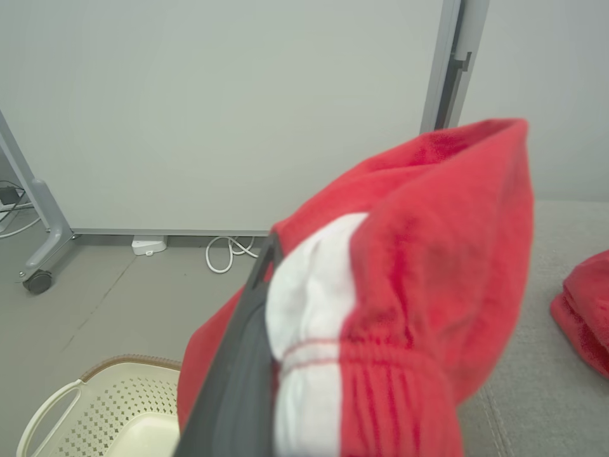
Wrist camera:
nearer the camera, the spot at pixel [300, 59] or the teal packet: no teal packet visible
basket position in the image: [103, 400]
